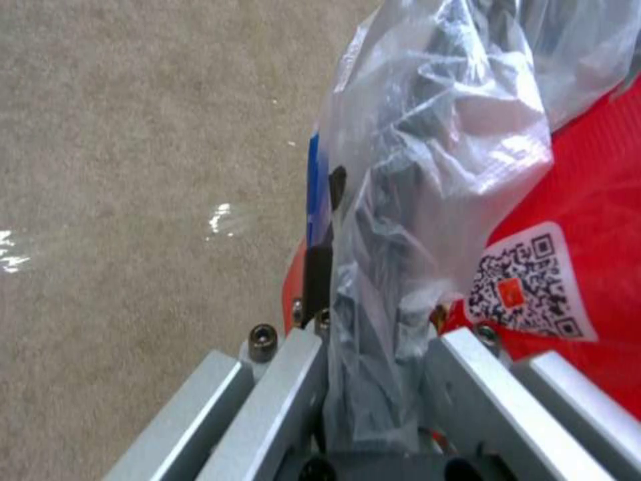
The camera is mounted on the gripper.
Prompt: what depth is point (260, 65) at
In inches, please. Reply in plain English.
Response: I'd estimate 25 in.

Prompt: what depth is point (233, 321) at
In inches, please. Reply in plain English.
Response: I'd estimate 18 in.

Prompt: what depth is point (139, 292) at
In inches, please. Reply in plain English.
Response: I'd estimate 17 in.

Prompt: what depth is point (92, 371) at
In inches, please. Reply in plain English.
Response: I'd estimate 15 in.

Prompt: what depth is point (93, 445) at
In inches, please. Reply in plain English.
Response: I'd estimate 14 in.

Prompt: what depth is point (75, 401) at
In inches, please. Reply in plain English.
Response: I'd estimate 14 in.

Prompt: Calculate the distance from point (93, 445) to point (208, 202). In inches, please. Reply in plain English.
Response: Close to 11 in.

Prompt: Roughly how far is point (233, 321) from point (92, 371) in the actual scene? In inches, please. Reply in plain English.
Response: About 7 in.

